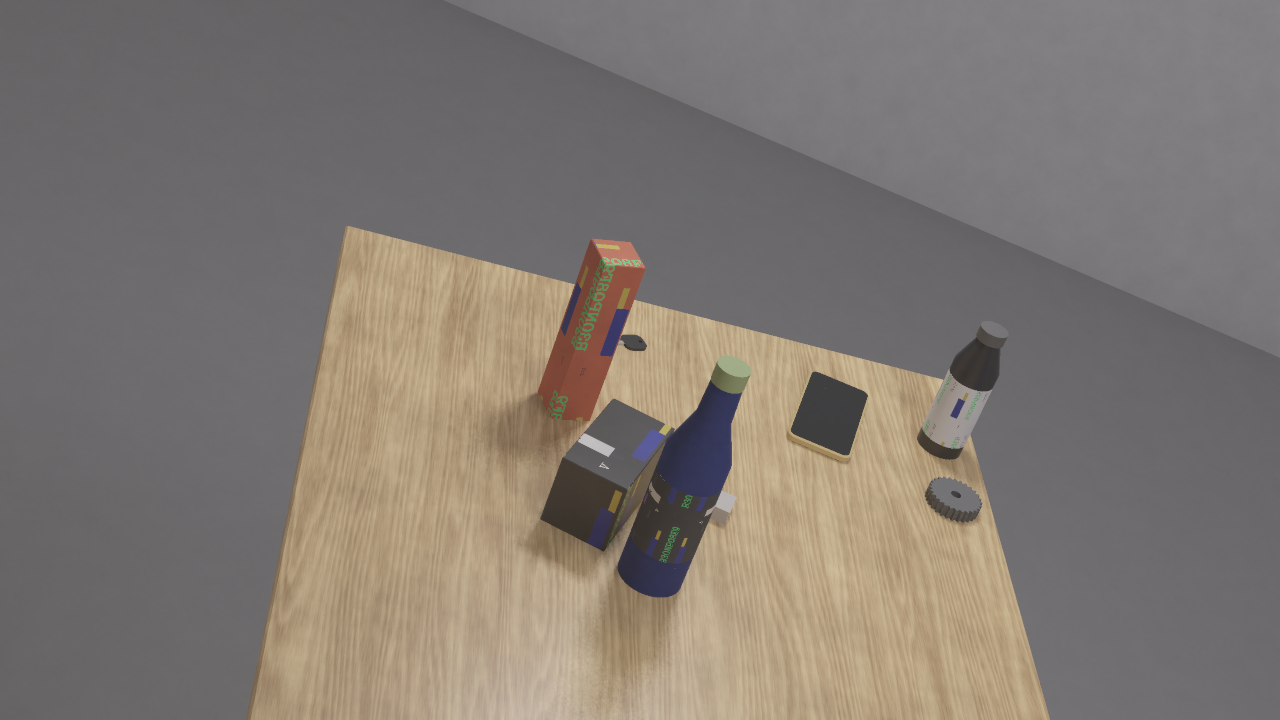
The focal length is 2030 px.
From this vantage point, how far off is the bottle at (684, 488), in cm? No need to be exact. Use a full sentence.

Seen from the camera, the bottle at (684, 488) lies at a depth of 171 centimetres.

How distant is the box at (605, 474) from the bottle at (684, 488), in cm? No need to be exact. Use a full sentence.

Measured point to point, the bottle at (684, 488) and the box at (605, 474) are 9 centimetres apart.

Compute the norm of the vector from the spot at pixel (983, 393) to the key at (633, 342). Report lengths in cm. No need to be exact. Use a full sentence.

The distance separating the spot at pixel (983, 393) and the key at (633, 342) is roughly 36 centimetres.

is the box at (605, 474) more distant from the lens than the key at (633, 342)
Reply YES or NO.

NO

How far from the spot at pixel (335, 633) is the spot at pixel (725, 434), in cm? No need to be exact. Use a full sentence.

The straight-line distance between the spot at pixel (725, 434) and the spot at pixel (335, 633) is 36 centimetres.

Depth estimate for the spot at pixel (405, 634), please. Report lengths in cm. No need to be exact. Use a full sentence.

The range from the camera to the spot at pixel (405, 634) is 164 centimetres.

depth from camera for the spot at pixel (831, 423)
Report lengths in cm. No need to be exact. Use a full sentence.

Measured from the camera, the spot at pixel (831, 423) is 209 centimetres away.

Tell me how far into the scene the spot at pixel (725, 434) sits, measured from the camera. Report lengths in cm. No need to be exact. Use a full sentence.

From the viewpoint of this photo, the spot at pixel (725, 434) is 170 centimetres away.

